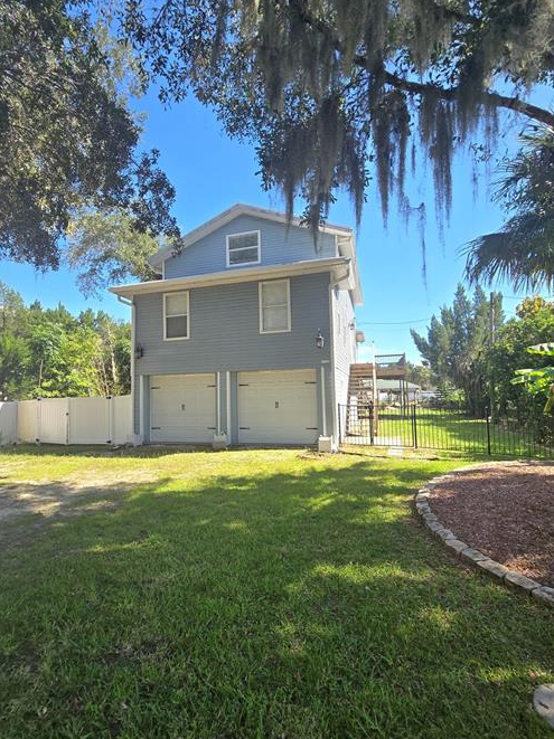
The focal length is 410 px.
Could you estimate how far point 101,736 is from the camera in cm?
170

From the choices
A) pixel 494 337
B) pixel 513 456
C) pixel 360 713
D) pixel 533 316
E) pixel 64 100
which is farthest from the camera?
pixel 494 337

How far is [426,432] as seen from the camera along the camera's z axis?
14500 millimetres

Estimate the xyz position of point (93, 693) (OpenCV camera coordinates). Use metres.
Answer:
(-0.90, 1.59, 1.94)

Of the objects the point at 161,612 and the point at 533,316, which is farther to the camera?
the point at 533,316

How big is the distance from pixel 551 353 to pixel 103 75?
289 inches

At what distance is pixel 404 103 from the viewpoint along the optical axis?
3984 mm

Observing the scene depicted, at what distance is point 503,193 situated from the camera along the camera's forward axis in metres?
4.46

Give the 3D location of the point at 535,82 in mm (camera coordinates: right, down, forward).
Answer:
(2175, -2415, 3510)

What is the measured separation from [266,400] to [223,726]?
10064mm

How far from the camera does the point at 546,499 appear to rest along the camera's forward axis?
4622mm

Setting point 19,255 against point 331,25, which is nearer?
point 331,25

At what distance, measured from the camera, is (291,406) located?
37.8 ft

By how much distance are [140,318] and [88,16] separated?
9.11 metres

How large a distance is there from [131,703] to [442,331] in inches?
2145

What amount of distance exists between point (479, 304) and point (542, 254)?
46.4m

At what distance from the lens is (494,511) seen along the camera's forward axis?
4.43 m

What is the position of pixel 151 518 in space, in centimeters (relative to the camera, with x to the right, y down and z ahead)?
(-150, 179, 482)

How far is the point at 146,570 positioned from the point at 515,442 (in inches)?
426

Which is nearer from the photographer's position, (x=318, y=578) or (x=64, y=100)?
(x=318, y=578)

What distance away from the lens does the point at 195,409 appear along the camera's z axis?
1241cm

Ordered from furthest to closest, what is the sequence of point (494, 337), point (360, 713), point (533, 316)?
point (494, 337) → point (533, 316) → point (360, 713)

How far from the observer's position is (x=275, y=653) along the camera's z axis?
2.20 meters
